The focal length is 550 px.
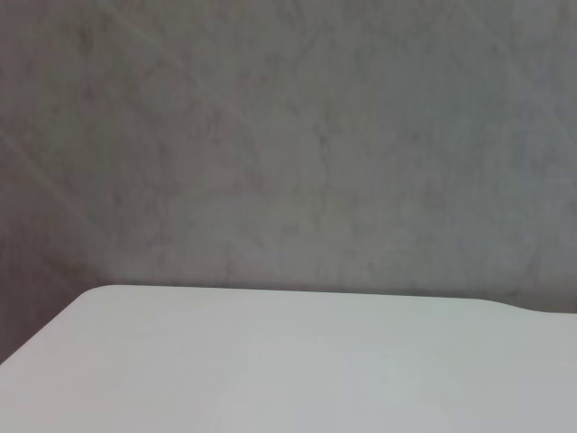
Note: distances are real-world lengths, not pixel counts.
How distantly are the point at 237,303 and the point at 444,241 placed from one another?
0.673ft

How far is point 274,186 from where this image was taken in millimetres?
518

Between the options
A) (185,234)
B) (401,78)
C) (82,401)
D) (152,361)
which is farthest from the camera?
(185,234)

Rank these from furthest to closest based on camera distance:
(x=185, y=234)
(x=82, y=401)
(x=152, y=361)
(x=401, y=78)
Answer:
(x=185, y=234)
(x=401, y=78)
(x=152, y=361)
(x=82, y=401)

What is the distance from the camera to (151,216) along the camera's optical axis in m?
0.540

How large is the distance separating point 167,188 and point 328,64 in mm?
191

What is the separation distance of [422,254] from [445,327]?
3.11 inches

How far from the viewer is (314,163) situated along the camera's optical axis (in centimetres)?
50.7

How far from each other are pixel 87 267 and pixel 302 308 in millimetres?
226

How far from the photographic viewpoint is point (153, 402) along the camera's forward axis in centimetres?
36.8

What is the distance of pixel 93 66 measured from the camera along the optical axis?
1.619 ft

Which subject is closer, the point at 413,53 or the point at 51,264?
the point at 413,53

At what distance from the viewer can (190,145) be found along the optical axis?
51.1cm

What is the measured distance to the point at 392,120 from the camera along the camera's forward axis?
48.8 cm

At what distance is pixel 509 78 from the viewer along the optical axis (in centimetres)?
46.9

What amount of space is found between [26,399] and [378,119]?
35.1 centimetres

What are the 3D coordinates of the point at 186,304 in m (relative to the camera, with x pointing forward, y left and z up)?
(0.520, 0.091, -0.081)

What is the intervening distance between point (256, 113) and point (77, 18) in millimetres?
174

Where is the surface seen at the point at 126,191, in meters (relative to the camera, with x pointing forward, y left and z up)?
(0.532, 0.150, 0.026)

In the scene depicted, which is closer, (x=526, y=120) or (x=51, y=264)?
(x=526, y=120)

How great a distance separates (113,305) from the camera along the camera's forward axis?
20.44 inches

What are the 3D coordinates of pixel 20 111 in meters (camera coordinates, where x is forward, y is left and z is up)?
(0.514, 0.243, 0.100)

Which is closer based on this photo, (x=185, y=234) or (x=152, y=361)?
(x=152, y=361)
